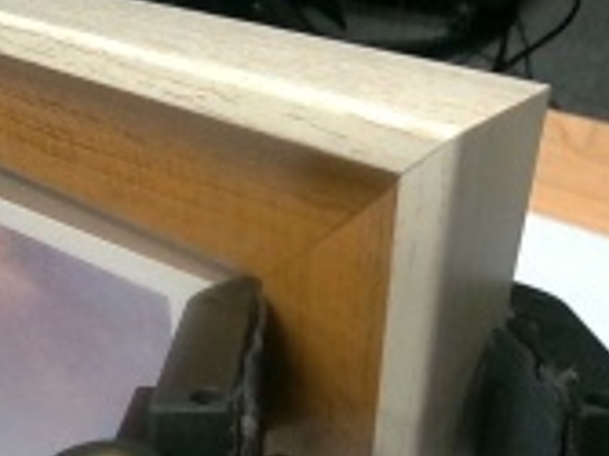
Between the spot at [567, 235] and the spot at [333, 424], which is nearer the lens?
(1) the spot at [567, 235]
(2) the spot at [333, 424]

2

Between the spot at [89, 242] and the spot at [530, 439], how far is it?
(1) 6.4 cm
(2) 3.7 cm

1

Tell me how far into the scene the spot at [315, 74] sits, measured from the camera.
(1) 17.9 cm
(2) 83.2 cm
(3) 38.6 cm
(4) 8.3 cm

4

Looking at this photo, what's the depth of the spot at [89, 242]?
(1) 6.9 cm
(2) 11.0 cm

2

Let me know the depth of the spot at [362, 443].
(1) 4.0 cm
(2) 1.9 cm
(3) 8.5 cm

3

Could you estimate how far the spot at [563, 352] is from the camera?
(1) 8.1 cm
(2) 4.3 cm
(3) 2.3 cm

1

